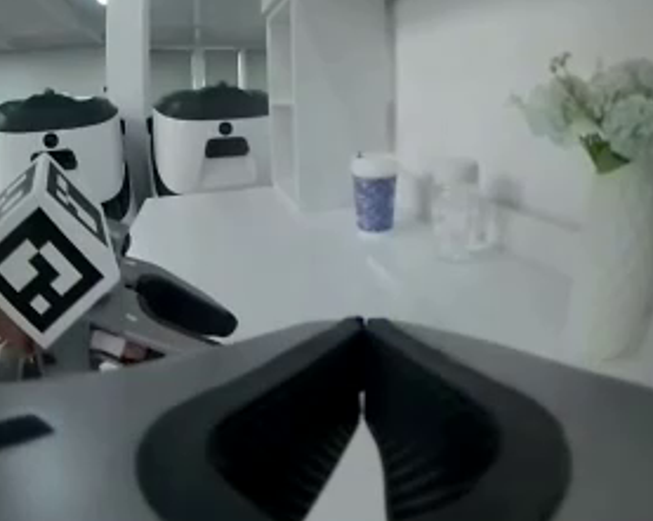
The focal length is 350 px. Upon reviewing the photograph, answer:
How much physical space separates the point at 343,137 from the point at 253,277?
400 millimetres

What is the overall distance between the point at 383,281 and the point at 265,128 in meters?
1.09

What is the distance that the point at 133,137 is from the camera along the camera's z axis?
180.8cm

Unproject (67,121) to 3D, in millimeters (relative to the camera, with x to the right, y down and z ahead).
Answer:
(-971, -437, 1102)

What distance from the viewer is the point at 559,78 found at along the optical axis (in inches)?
8.38

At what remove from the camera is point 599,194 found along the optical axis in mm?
247

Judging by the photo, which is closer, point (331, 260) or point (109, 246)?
point (109, 246)

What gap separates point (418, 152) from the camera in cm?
72.9

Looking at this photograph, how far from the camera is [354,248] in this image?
1.997ft

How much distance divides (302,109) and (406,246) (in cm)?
36.9

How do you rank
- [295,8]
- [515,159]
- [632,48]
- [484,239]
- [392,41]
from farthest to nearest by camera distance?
[392,41] → [295,8] → [484,239] → [515,159] → [632,48]

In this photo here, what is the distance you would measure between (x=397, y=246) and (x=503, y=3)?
440mm

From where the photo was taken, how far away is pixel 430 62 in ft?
2.01

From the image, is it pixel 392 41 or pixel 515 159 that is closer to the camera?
pixel 515 159

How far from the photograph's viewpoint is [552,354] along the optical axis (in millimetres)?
317

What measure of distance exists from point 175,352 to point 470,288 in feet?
1.17

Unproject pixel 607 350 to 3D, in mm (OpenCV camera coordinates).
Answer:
(249, 99, 278)

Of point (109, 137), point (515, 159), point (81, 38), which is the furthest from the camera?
point (81, 38)

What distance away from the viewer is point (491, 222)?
1.768 ft

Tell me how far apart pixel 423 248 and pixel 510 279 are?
0.16 m

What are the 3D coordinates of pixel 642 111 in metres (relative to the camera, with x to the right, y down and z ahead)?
(0.202, -0.081, 0.159)

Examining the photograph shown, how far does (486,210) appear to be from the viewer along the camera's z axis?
1.779 ft

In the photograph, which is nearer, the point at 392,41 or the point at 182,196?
the point at 392,41
